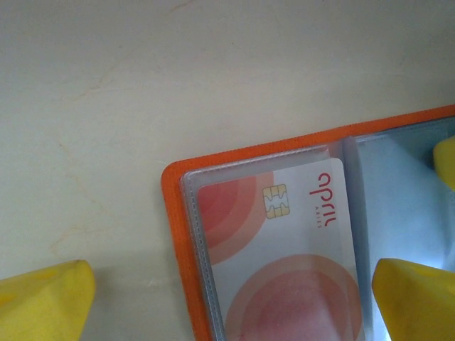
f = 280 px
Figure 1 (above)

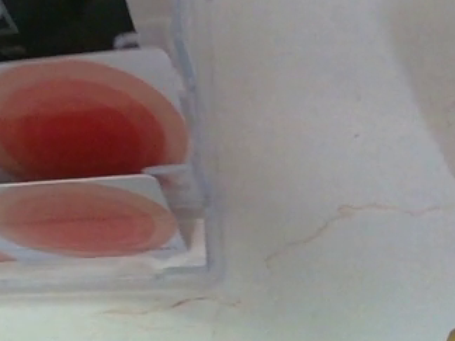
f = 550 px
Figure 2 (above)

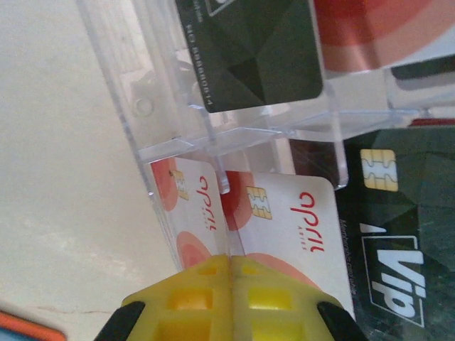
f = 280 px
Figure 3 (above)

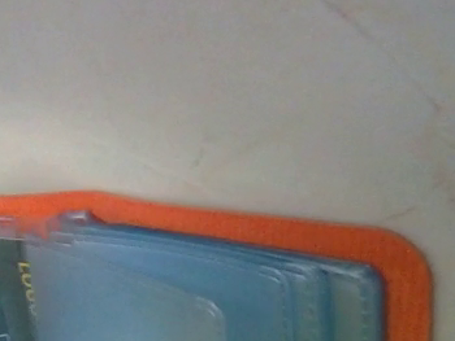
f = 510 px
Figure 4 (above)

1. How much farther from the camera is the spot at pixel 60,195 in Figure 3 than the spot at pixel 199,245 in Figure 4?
3.1 cm
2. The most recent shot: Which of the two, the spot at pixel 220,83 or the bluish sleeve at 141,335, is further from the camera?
The bluish sleeve at 141,335
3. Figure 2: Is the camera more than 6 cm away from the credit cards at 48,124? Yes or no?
Yes
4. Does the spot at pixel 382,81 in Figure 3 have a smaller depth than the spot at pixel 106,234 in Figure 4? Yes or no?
Yes
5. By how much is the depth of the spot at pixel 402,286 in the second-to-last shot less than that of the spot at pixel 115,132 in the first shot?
2.9 cm
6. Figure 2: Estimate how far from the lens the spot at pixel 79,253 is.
About 17.1 cm
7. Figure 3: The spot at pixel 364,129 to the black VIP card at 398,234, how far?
About 2.9 cm
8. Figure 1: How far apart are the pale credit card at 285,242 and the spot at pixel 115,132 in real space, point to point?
About 7.8 cm
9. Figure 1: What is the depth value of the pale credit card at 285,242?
About 10.9 cm
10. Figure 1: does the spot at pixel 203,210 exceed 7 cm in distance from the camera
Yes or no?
Yes
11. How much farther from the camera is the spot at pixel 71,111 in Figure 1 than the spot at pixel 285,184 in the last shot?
2.1 cm
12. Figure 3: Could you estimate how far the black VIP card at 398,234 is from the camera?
About 7.2 cm
